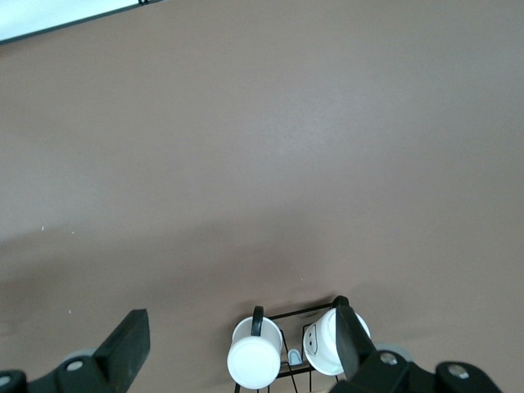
How far is the cup located at [254, 356] from where the fingertips are?

15.3 inches

